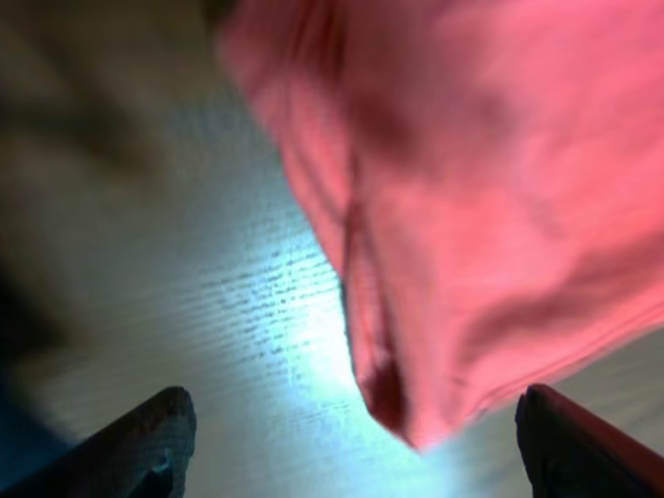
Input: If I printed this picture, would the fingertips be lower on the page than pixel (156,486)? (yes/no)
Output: no
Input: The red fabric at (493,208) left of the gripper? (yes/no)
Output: no
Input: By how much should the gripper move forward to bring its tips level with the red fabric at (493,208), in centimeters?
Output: 6.8 cm
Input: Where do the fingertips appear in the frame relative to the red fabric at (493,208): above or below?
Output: below
